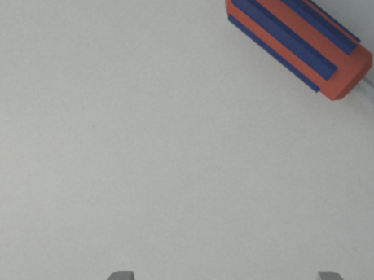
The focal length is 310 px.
Input: To center the screwdriver on the gripper's axis, what sideways and vertical motion is required? Answer in inches.
Output: You'd go 1.5 inches right and 3.2 inches up.
Input: How far ahead of the fingertips, along the approach axis, is the screwdriver? Answer in inches.
Output: 1.6 inches in the pointing direction.
